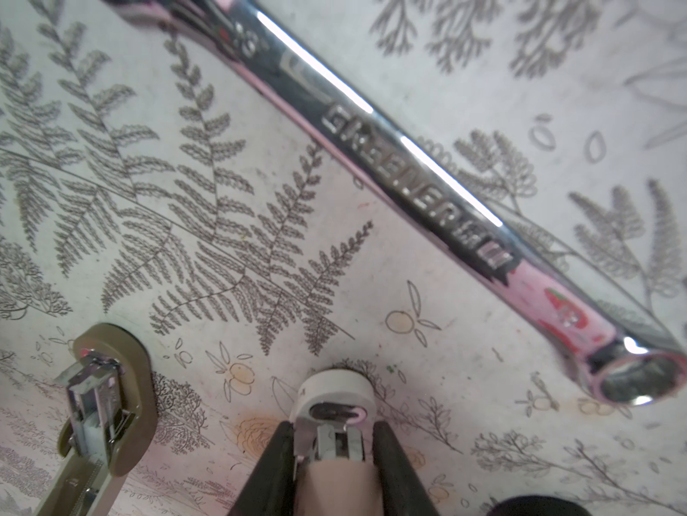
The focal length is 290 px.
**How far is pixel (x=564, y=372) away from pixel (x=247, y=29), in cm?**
11.6 centimetres

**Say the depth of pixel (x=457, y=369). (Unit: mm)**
91 millimetres

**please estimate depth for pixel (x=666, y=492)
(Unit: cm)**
9.8 centimetres

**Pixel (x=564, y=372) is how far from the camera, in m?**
0.085 metres

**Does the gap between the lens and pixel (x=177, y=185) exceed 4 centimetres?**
Yes

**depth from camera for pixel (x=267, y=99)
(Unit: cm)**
6.7 centimetres

